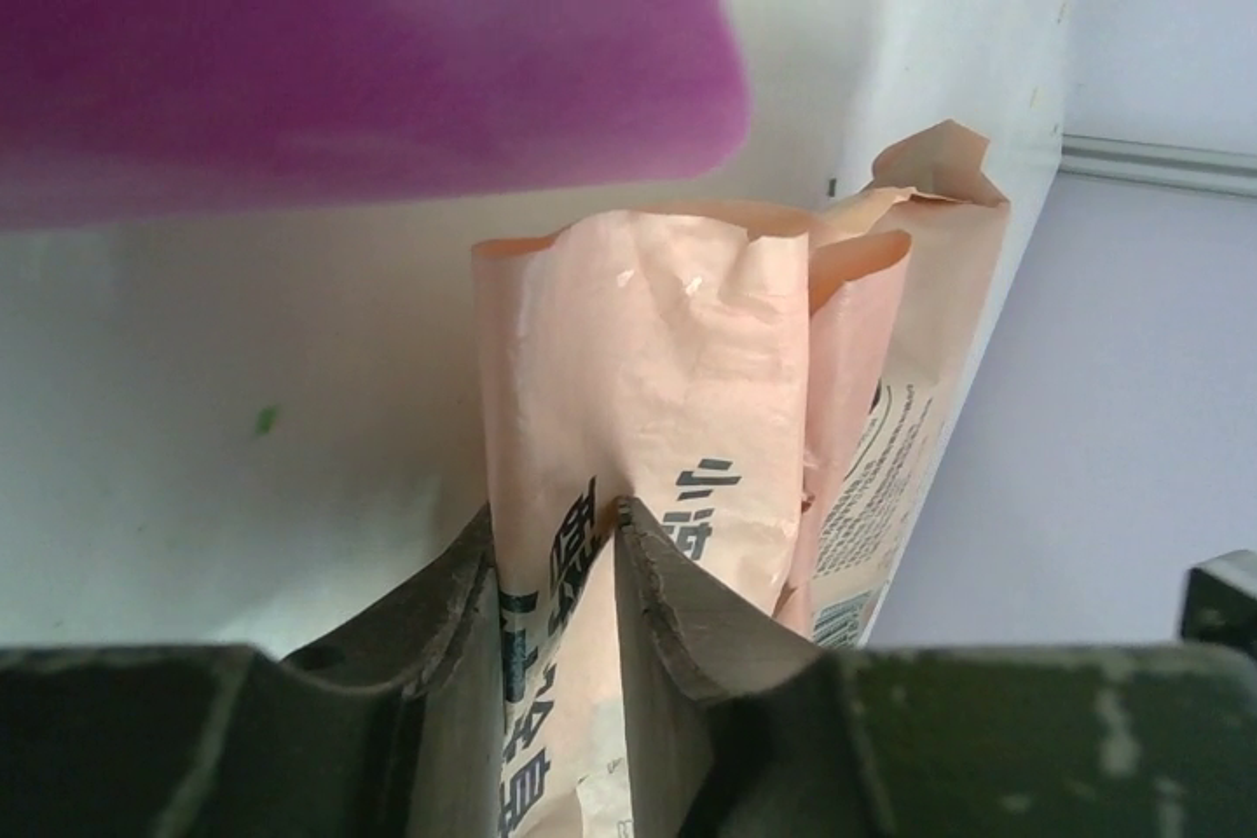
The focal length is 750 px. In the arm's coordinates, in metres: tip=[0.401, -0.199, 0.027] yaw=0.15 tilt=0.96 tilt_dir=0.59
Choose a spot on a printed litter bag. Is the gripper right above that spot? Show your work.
Printed litter bag: at (931, 199)
Going straight down, the gripper lands at: (497, 479)
Offset right in the image ≈ 0.109 m
Offset up in the image ≈ 0.044 m
Image right, in the arm's axes = (cos(yaw), sin(yaw)) = (cos(0.15), sin(0.15)) = (0.989, 0.149)
Image up, in the arm's axes = (-sin(yaw), cos(yaw)) = (-0.149, 0.989)
Move = offset right * image right + offset up * image up = 0.109 * (0.989, 0.149) + 0.044 * (-0.149, 0.989) = (0.101, 0.060) m
New position = tip + move = (0.401, -0.199) + (0.101, 0.060) = (0.502, -0.139) m
Distance to move = sqrt(0.101^2 + 0.060^2) = 0.117 m
Lined up (within 0.02 m)? 0.117 >= 0.02, so no
